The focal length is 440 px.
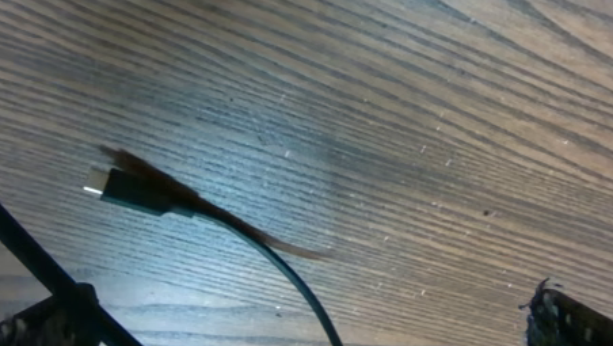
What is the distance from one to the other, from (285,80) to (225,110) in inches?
0.97

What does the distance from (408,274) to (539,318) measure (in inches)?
4.54

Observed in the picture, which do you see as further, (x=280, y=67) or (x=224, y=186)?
(x=224, y=186)

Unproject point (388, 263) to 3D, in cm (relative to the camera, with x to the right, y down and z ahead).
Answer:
(3.7, 4.1, 20.1)

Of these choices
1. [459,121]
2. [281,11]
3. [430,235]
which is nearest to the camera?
[281,11]

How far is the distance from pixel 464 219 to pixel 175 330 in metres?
0.143

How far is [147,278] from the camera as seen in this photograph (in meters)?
0.197

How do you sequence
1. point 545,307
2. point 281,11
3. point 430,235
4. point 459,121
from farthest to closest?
point 430,235 → point 459,121 → point 281,11 → point 545,307

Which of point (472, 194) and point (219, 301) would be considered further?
point (219, 301)

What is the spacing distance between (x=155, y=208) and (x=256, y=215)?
0.131ft

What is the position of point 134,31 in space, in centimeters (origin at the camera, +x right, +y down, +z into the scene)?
(-5.7, -4.7, 14.6)

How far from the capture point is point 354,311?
0.701 ft

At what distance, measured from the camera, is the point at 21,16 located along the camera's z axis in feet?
0.466

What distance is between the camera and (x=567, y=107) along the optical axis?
0.549ft

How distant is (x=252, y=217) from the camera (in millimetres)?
185

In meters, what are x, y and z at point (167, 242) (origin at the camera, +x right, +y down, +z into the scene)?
(-0.058, 0.029, 0.188)

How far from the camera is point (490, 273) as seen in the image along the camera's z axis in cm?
20.7

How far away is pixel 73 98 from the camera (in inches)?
6.14

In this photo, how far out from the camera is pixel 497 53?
155mm

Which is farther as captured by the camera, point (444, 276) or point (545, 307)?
point (444, 276)

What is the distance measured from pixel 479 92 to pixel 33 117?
6.42 inches

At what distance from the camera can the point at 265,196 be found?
180 mm

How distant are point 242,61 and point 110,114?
0.052m
